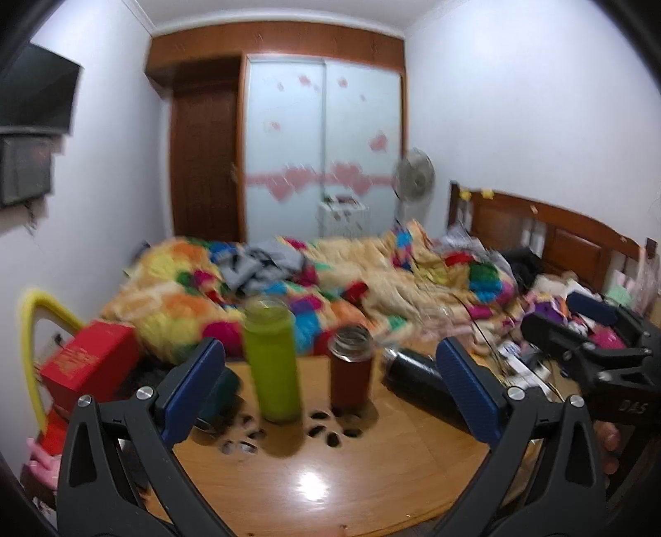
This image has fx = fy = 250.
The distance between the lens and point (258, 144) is 1983 millimetres.
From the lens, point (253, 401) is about 345 millimetres away.
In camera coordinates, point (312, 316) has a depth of 663 millimetres.
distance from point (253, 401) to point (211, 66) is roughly 2730 millimetres
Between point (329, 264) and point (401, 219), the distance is 1591 millimetres.
